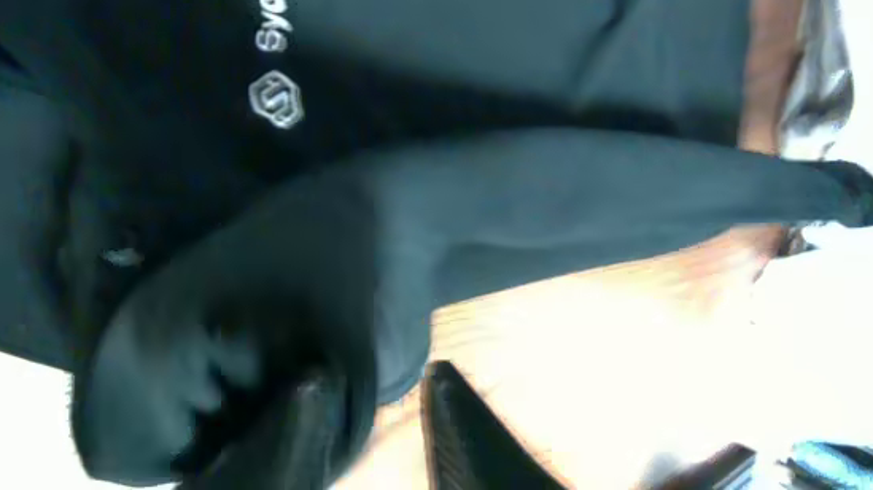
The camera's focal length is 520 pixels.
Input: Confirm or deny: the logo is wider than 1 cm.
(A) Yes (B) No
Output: (A) Yes
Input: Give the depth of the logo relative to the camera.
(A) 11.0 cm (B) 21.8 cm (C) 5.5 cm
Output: (B) 21.8 cm
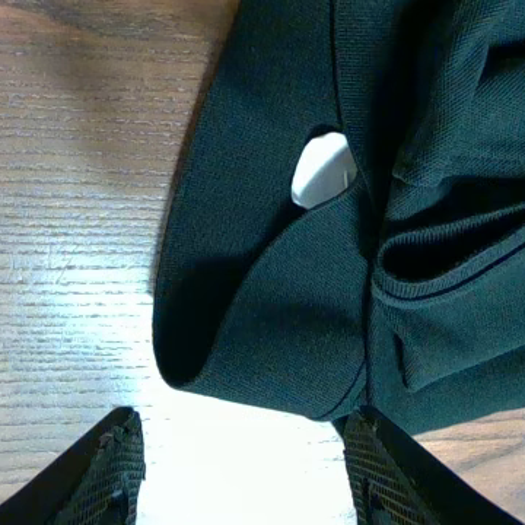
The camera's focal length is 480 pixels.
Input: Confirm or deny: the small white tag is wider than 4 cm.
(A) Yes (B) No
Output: (B) No
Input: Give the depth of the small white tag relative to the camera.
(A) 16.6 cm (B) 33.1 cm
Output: (A) 16.6 cm
